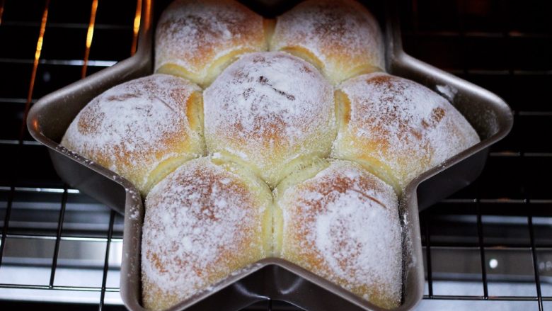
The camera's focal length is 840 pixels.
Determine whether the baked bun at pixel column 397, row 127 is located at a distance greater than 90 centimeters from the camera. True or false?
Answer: false
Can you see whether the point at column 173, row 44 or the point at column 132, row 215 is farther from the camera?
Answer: The point at column 173, row 44, I'd say.
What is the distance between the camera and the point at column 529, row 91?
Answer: I'd estimate 57 centimeters.
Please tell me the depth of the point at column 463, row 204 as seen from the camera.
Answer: It's roughly 53 centimeters from the lens.
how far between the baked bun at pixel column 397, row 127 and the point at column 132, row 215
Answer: It's about 15 centimeters.
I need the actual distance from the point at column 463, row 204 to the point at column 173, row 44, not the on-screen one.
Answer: 20 centimeters
